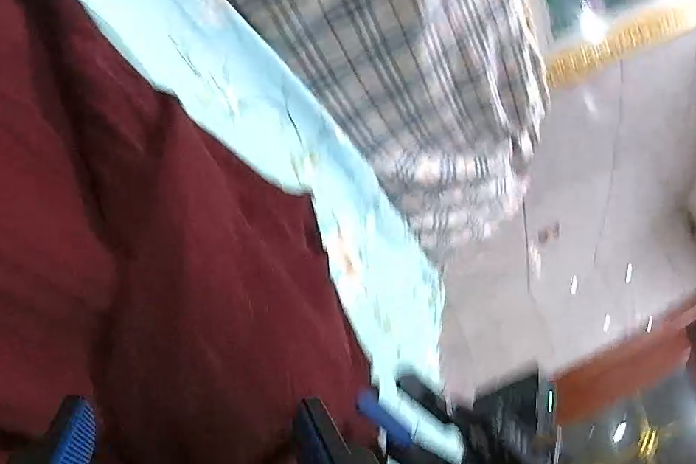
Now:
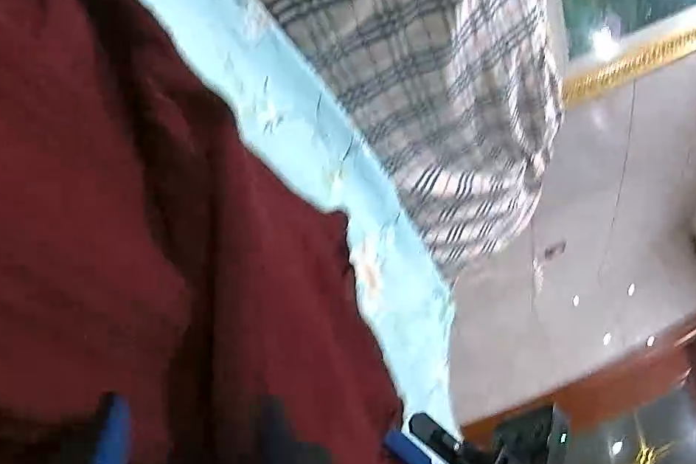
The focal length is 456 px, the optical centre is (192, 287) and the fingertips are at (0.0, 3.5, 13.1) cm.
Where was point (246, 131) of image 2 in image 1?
[202, 118]
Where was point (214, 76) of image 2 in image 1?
[161, 65]
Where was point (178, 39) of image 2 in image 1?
[115, 31]
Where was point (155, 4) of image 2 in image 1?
out of view
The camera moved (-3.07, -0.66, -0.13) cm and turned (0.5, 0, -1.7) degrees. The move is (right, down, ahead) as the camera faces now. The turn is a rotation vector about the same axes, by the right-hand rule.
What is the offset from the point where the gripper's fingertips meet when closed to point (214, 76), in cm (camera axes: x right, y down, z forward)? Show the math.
Match in image 1: (161, 65)
Lens distortion: too large to triangulate
Depth by eye ≈ 31.4 cm
Right of the camera ≈ 1.6 cm
Down from the camera ≈ -15.7 cm
From the fingertips = (right, down, depth) - fingertips = (1.6, -15.7, 31.4) - (0.0, 3.5, 13.1) = (1.6, -19.2, 18.3) cm
If I closed now, would that point be between the fingertips? no
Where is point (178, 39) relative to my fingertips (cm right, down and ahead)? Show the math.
Match in image 1: (115, 31)
Lens distortion: too large to triangulate
Depth by eye ≈ 28.3 cm
Right of the camera ≈ -1.0 cm
Down from the camera ≈ -17.2 cm
From the fingertips = (right, down, depth) - fingertips = (-1.0, -17.2, 28.3) - (0.0, 3.5, 13.1) = (-1.0, -20.7, 15.2) cm
If I closed now, would that point be between the fingertips? no
